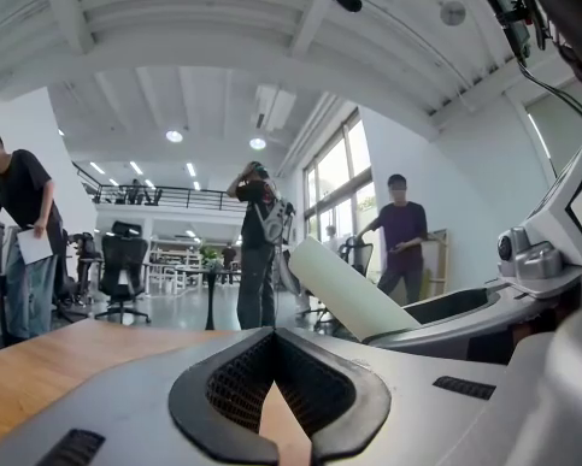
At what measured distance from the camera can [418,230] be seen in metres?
1.556

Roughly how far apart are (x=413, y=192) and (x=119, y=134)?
28.795ft

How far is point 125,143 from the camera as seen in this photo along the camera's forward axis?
15.623 feet

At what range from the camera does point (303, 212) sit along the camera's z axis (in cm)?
630.7

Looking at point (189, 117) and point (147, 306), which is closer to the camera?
point (147, 306)

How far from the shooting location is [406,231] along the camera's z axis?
162.2 cm

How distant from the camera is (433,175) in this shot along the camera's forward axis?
2.055 metres

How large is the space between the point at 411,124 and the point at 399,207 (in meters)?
1.097

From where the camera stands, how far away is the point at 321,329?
2.174m

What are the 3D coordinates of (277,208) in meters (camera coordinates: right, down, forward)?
(-0.108, -0.202, 1.509)

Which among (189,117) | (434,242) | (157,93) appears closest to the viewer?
(434,242)

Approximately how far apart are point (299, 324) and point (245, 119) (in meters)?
5.814

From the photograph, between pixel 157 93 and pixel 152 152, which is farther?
pixel 152 152

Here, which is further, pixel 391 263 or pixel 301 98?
pixel 301 98

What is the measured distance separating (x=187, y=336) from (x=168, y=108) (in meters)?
6.701

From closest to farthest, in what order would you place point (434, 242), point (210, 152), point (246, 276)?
point (246, 276) < point (434, 242) < point (210, 152)

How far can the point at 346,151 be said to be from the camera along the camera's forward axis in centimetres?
430.5

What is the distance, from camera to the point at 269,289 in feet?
5.243

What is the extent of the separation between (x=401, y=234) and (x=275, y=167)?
595.3cm

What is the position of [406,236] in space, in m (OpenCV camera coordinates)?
(1.105, 0.028, 1.618)

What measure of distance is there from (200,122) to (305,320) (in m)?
6.413

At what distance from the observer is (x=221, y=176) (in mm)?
6472

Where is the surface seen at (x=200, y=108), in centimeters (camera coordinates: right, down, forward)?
(-266.5, -386.7, 457.1)
